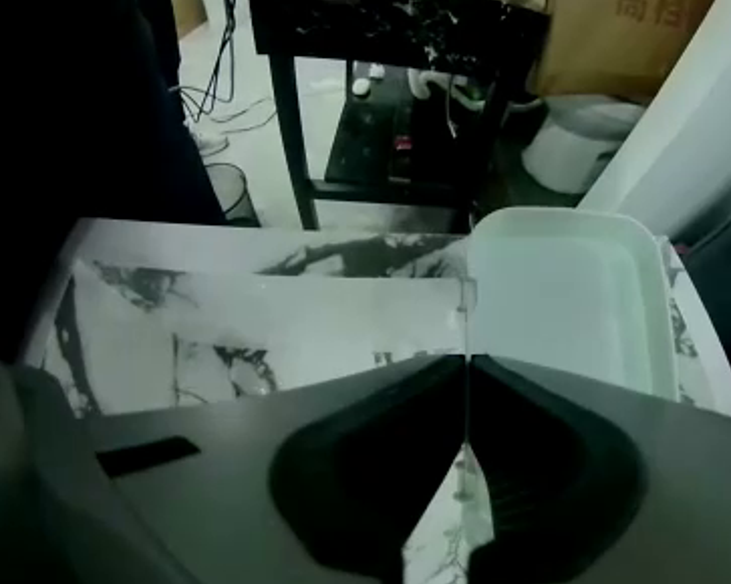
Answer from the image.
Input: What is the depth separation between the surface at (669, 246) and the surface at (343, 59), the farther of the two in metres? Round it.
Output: around 0.29 m
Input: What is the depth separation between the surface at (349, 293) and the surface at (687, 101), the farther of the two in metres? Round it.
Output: around 0.04 m
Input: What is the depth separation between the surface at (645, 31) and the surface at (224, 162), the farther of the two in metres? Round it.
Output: around 1.08 m
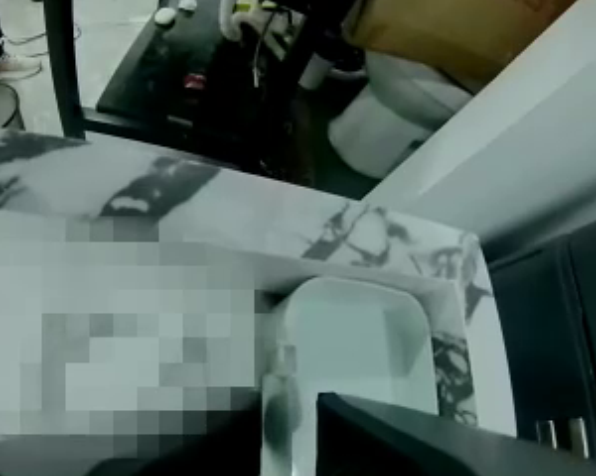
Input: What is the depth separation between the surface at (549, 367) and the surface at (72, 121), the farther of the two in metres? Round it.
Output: around 0.27 m
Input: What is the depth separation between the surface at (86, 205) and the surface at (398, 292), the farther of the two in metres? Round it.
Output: around 0.06 m
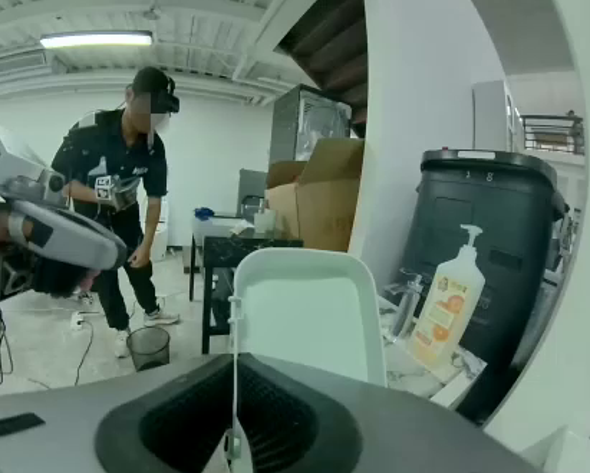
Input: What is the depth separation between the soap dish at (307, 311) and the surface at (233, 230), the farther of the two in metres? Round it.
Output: around 0.92 m
